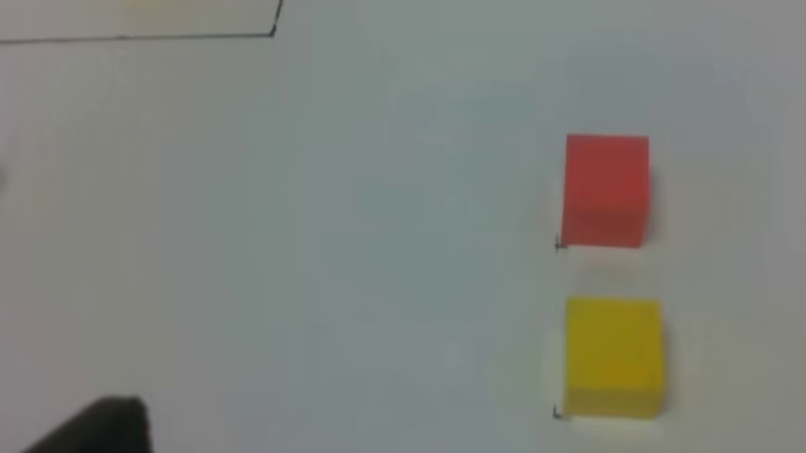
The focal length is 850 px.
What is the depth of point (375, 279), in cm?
42.6
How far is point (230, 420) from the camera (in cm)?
39.2
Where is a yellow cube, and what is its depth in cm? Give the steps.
Position in the image: (615, 374)
Endpoints: (613, 415), (617, 299)
Apparent size = √((617 − 613)² + (415 − 299)²) = 116 px
Real size ≈ 5.0 cm
Distance = focal length × real size / apparent size = 850 × 5.0 / 116 = 36.6 cm
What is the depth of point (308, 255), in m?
0.44
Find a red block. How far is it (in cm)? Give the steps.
Position in the image: (605, 169)
Endpoints: (603, 246), (609, 136)
Apparent size = √((609 − 603)² + (246 − 136)²) = 110 px
Real size ≈ 5.5 cm
Distance = focal length × real size / apparent size = 850 × 5.5 / 110 = 42.5 cm
